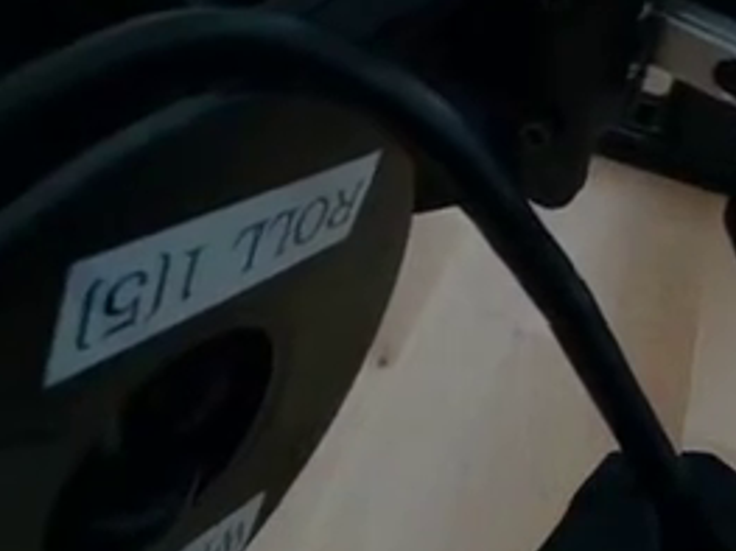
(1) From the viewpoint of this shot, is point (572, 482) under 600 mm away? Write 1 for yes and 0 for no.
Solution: 1
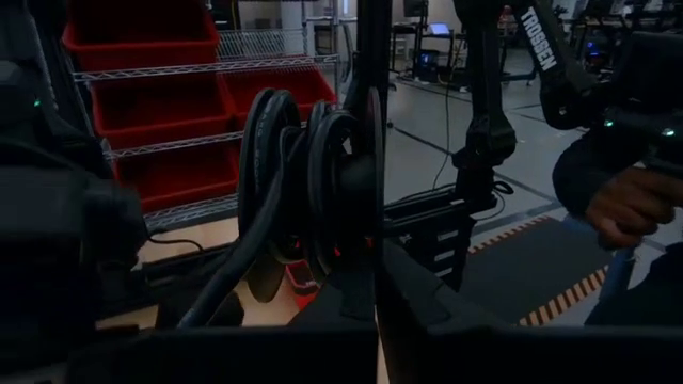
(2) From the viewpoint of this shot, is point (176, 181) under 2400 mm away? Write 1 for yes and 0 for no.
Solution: 1
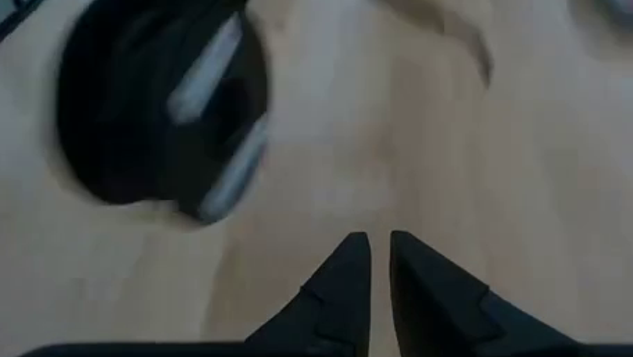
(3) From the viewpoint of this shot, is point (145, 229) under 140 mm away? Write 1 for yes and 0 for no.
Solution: 0
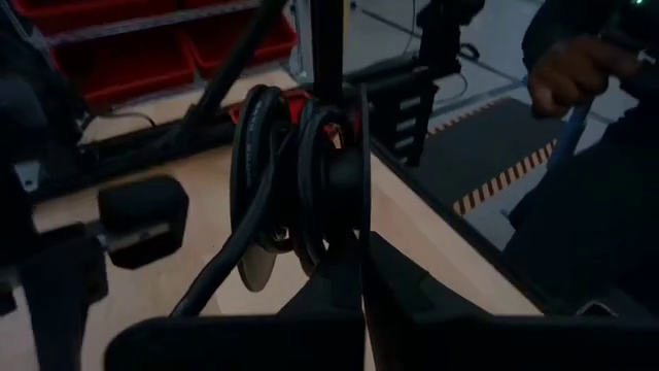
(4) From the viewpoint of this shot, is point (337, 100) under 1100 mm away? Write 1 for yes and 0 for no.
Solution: 1
